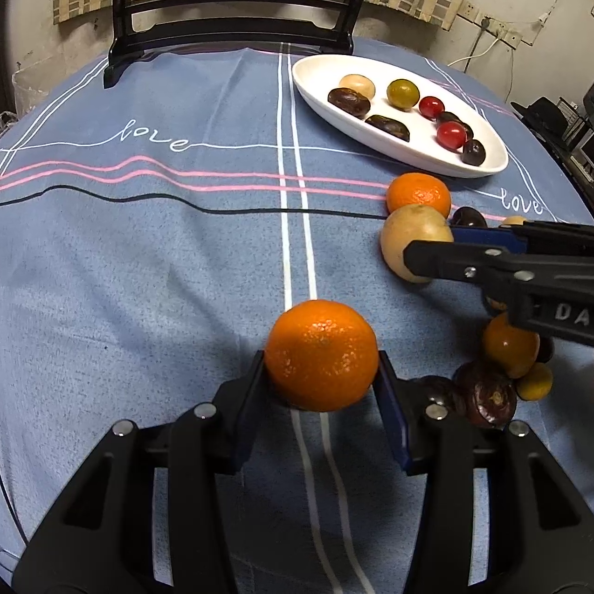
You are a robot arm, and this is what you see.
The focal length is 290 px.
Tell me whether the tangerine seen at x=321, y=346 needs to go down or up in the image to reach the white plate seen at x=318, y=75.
Up.
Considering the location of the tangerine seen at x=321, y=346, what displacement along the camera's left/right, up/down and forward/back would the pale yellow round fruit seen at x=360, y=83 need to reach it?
Left: 4.3 centimetres, down: 23.5 centimetres, back: 14.8 centimetres.
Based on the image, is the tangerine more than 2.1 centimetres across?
Yes.
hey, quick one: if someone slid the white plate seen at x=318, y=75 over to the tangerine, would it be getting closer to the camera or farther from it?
Closer.
